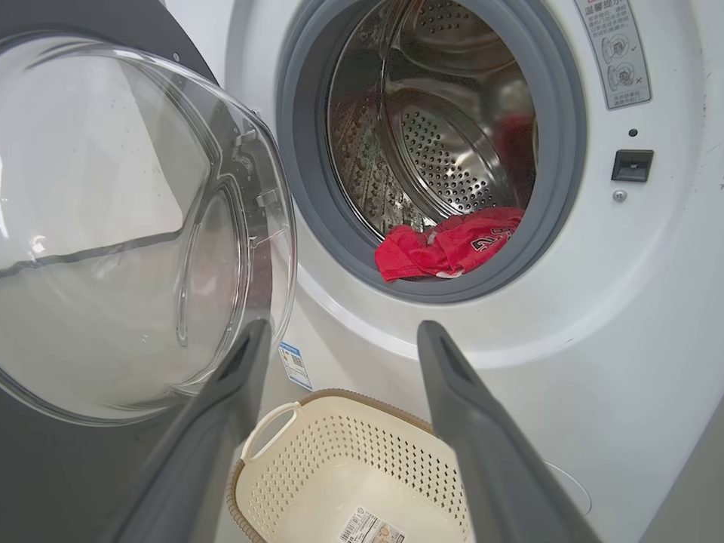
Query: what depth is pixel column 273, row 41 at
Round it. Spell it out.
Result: thirty-eight centimetres
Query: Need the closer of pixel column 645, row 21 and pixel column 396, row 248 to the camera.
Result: pixel column 645, row 21
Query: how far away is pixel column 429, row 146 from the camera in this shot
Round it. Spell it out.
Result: sixty-seven centimetres
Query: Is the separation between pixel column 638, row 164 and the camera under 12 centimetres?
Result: no
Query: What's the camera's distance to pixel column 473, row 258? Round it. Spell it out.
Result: forty-one centimetres
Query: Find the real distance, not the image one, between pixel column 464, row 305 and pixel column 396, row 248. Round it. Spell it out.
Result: eleven centimetres
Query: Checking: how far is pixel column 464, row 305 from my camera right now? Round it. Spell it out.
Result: forty-one centimetres
